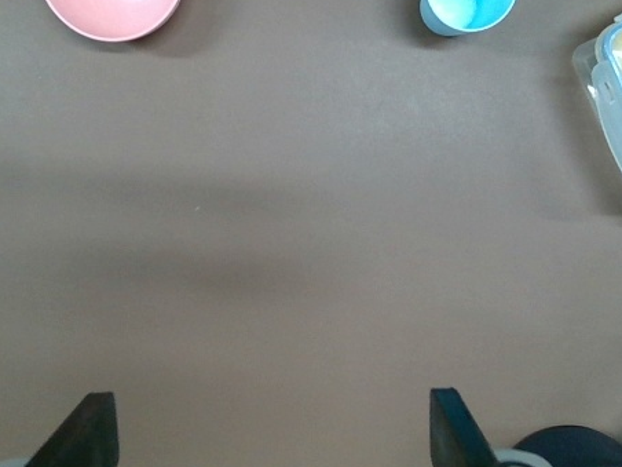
Question: What's the distance from my viewpoint to pixel column 308, row 35?
Answer: approximately 51.4 centimeters

Question: Which is closer to the camera if you compare pixel column 108, row 466 and pixel column 86, row 389?
Answer: pixel column 108, row 466

Question: Compute the depth of pixel column 549, row 339 in camera coordinates.
Answer: approximately 56.9 centimeters

Question: What depth would a depth sensor at the camera report for pixel column 600, row 115?
Answer: approximately 48.4 centimeters

Question: For this image, is pixel column 330, row 142 less than 90 centimeters away from the camera? Write 1 for yes and 0 for no.
Answer: 1

Question: Would you say pixel column 505, row 212 sits under 30 centimeters away from the camera? Write 1 for yes and 0 for no.
Answer: 0

